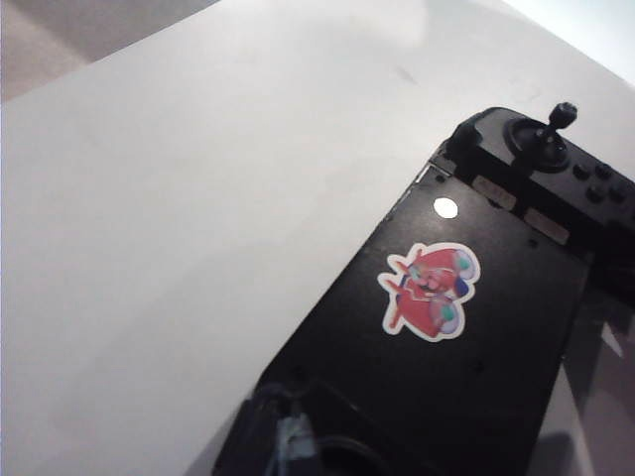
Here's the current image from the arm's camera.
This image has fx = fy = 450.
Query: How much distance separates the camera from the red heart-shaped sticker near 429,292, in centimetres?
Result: 15.7 centimetres
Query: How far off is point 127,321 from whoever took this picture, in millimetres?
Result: 153 millimetres
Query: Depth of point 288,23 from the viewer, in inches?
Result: 10.6 inches
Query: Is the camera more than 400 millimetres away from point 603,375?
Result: no
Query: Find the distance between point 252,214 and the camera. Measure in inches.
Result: 7.5 inches
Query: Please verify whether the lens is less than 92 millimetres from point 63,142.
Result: no
